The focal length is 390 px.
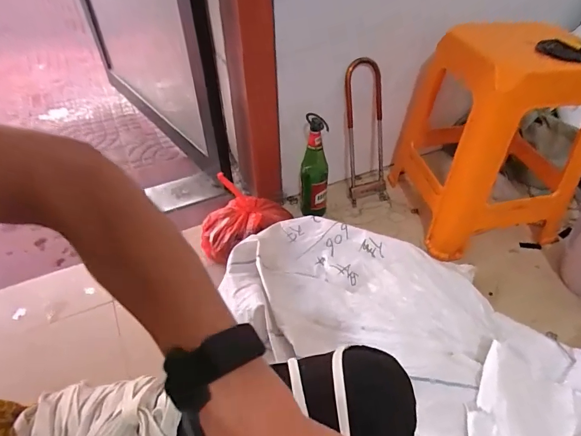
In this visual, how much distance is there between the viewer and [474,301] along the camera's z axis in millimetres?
758

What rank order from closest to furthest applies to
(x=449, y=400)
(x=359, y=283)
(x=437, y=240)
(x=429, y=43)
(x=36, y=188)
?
1. (x=36, y=188)
2. (x=449, y=400)
3. (x=359, y=283)
4. (x=437, y=240)
5. (x=429, y=43)

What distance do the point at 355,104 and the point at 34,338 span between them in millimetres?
921

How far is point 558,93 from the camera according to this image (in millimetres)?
722

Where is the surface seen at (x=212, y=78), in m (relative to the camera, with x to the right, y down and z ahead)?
(-0.181, -0.332, 0.937)

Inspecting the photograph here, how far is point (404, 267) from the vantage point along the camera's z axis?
0.775 meters

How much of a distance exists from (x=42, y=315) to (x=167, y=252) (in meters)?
0.758

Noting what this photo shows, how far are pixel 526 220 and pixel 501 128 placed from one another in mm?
265

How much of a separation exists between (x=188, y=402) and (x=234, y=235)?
2.268 feet

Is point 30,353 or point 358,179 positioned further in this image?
point 358,179

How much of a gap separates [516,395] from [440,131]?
2.416ft

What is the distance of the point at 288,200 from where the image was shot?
1092 mm

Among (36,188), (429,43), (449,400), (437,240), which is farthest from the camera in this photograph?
(429,43)

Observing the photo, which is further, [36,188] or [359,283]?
[359,283]

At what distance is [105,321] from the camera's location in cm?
84.1

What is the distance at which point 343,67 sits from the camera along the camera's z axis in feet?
3.100

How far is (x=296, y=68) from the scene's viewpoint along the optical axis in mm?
1044

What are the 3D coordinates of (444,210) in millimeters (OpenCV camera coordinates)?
(361, -17, 873)

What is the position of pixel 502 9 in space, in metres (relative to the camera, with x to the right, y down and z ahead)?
(0.639, -0.627, 1.110)

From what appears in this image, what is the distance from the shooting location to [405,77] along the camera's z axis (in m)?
1.185

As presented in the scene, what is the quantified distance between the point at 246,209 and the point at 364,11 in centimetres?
49.0

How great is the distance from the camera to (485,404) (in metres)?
0.656
